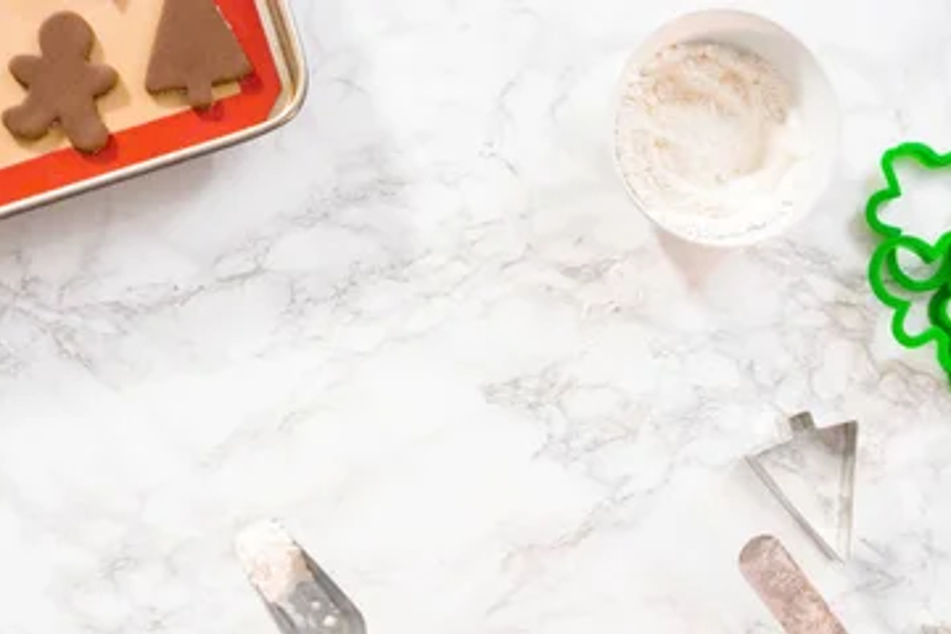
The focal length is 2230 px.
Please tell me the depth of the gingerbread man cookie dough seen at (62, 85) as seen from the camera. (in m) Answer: approx. 1.517 metres
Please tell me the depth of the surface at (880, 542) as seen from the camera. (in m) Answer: approx. 1.659 metres
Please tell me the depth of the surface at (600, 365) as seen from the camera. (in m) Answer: approx. 1.628 metres
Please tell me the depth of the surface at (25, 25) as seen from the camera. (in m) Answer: approx. 1.525 metres
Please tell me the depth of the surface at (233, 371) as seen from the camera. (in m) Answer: approx. 1.601 metres
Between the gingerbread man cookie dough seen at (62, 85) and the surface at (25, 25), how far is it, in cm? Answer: approx. 5.1 centimetres
